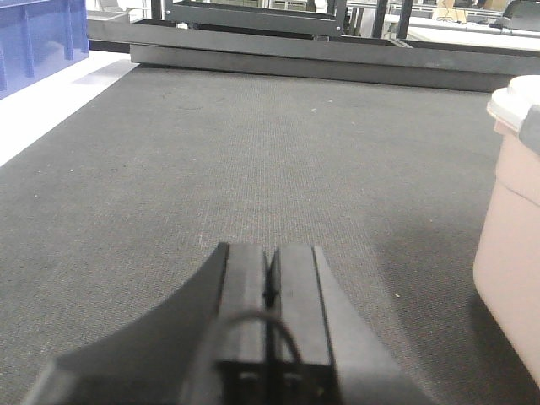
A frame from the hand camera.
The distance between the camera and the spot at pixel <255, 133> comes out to 608 millimeters.
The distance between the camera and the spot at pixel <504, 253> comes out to 269 millimeters.
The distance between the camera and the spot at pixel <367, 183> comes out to 485 millimeters.
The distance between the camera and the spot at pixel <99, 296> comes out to 288 millimeters.
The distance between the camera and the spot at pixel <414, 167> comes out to 537 millimeters.
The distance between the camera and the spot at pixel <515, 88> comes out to 266 millimeters.
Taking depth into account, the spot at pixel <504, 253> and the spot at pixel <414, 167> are 279 millimeters apart.
